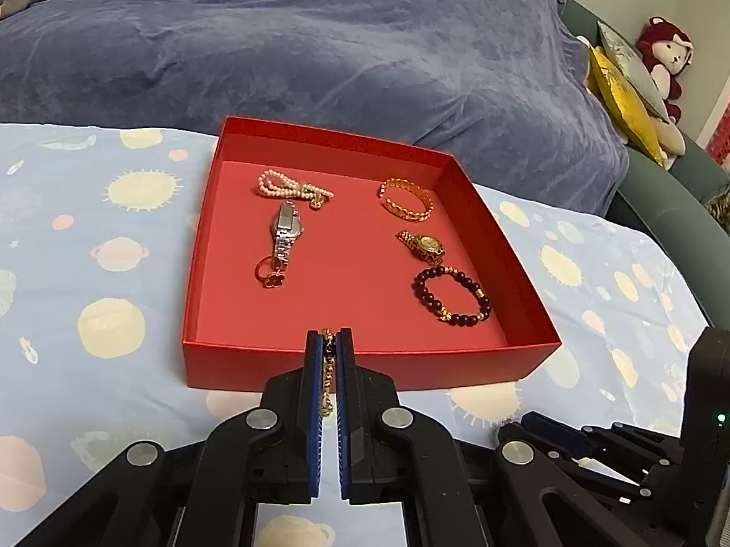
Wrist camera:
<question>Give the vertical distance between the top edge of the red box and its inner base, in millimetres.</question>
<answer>47</answer>
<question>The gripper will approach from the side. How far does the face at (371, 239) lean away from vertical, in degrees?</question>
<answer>88</answer>
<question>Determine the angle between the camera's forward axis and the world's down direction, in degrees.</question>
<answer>47</answer>
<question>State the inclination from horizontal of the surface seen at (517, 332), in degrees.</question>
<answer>87</answer>
